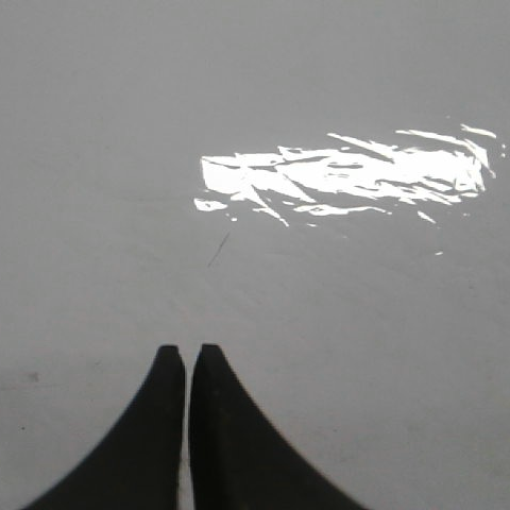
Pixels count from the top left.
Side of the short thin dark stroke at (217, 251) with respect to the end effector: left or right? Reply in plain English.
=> To line up with the short thin dark stroke at (217, 251), the gripper must shift right.
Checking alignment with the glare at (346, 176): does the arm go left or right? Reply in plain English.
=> To reach the glare at (346, 176), the hand has to go right.
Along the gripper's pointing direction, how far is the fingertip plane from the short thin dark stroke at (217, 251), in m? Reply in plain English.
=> The approach-axis offset between the TCP and the short thin dark stroke at (217, 251) is 0.100 meters.
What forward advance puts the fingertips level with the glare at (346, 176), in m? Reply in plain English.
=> In the pointing direction, the distance still to close between the jaws and the glare at (346, 176) is 0.125 meters.
